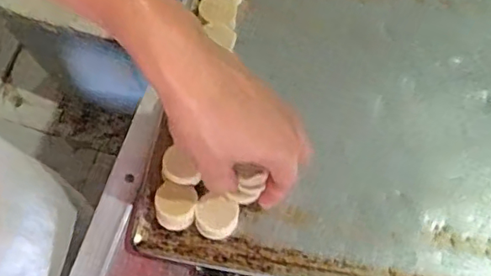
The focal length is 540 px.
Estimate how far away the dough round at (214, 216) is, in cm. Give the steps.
Opposite edges: (213, 194), (213, 240)
True size ≈ 3.8 cm
Size in pixels = 240 - 194 = 46 px
Depth = focal length · true size / size in pixels = 540 · 3.8 / 46 = 44.6 cm
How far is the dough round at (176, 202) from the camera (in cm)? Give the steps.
Opposite edges: (172, 181), (172, 231)
True size ≈ 4.0 cm
Size in pixels = 231 - 181 = 50 px
Depth = focal length · true size / size in pixels = 540 · 4.0 / 50 = 43.2 cm
